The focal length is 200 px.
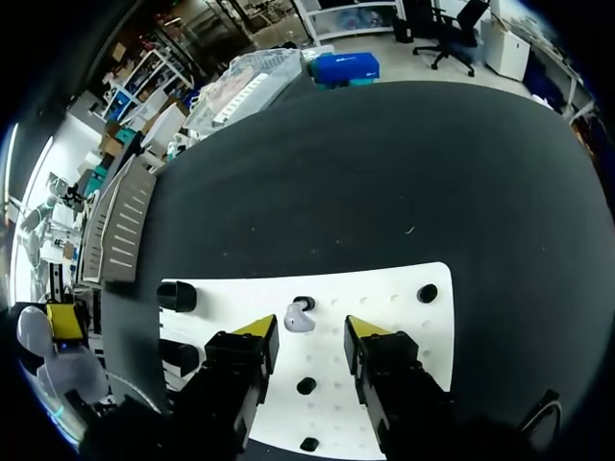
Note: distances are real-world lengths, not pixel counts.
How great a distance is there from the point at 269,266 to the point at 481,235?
0.17 m

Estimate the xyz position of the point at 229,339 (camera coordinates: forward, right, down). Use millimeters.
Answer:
(82, -39, 46)

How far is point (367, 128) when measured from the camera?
173 mm

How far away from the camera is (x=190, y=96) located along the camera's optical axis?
6.671ft

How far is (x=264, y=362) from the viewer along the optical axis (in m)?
0.08

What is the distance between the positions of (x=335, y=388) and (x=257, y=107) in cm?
57.1

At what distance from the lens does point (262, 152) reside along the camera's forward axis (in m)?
0.21

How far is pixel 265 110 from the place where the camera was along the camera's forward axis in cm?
24.1

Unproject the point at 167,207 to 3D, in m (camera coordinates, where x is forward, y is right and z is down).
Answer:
(0.260, -0.228, -0.053)

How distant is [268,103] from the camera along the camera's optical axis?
0.45 metres

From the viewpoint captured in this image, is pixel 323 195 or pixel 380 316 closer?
pixel 380 316

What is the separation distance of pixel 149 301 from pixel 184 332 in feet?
0.38

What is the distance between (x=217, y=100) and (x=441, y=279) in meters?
0.90

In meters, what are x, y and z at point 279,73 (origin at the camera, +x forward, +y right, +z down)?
(0.401, -0.088, -0.450)

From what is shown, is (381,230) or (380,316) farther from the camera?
(381,230)

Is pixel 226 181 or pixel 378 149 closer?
pixel 378 149

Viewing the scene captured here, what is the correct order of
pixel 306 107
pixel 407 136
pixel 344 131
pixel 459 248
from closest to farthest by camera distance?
pixel 459 248 → pixel 407 136 → pixel 344 131 → pixel 306 107

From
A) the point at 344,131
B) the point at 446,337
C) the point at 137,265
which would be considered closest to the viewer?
the point at 446,337

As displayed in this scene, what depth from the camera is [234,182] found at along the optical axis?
21.2 cm

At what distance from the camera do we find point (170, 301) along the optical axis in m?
0.15

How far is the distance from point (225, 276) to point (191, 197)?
13.7 cm

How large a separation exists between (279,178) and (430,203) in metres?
0.14

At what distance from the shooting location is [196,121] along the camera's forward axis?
55.8cm
